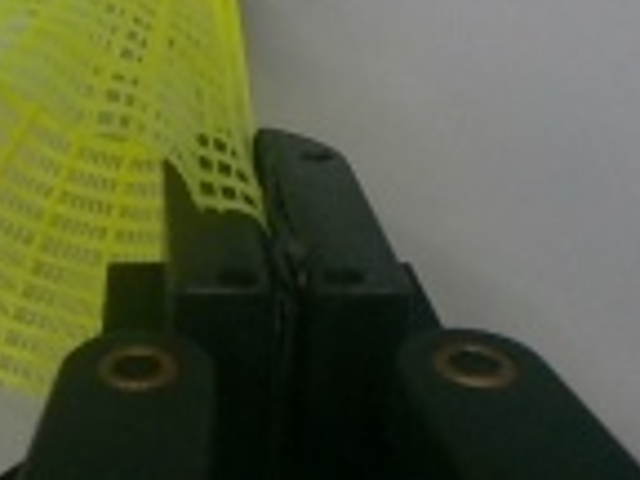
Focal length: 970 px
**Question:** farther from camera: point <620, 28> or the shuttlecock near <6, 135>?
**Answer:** Point <620, 28>.

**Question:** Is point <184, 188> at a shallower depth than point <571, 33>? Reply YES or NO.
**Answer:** YES.

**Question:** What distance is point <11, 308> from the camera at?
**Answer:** 9.6 cm.

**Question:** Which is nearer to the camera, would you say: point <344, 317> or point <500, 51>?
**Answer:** Point <344, 317>.

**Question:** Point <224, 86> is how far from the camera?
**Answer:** 9.4 cm.

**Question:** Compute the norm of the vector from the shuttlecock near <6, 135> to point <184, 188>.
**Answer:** 1.9 cm.

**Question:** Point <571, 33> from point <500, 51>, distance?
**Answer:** 1.2 cm.

